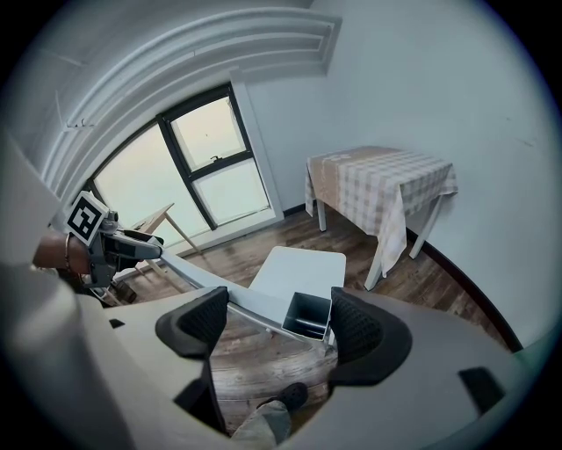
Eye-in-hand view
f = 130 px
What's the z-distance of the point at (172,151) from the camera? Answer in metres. 1.23 m
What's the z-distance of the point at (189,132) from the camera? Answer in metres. 1.24 m
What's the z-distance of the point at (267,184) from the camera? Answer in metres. 1.48 m
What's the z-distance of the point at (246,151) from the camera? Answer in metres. 1.51 m
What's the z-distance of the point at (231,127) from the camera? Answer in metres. 1.36 m
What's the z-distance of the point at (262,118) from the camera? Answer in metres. 1.14 m
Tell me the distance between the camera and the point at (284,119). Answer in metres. 1.19 m
